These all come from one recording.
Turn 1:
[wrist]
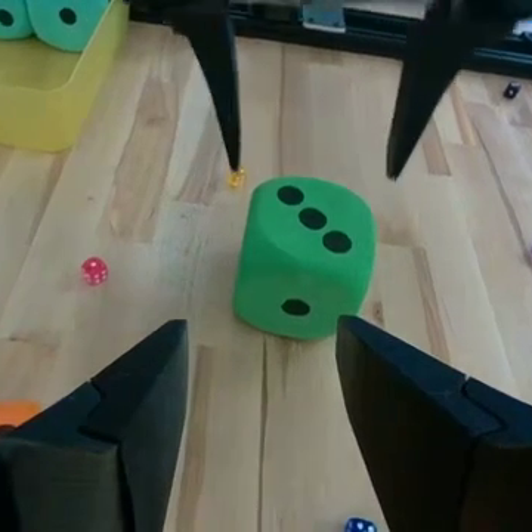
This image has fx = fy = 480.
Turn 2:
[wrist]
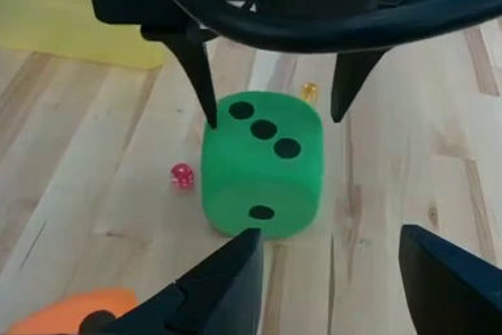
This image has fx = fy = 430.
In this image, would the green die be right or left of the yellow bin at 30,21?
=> Right
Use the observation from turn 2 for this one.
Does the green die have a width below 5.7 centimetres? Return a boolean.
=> False
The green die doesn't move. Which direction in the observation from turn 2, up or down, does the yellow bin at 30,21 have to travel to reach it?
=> Down
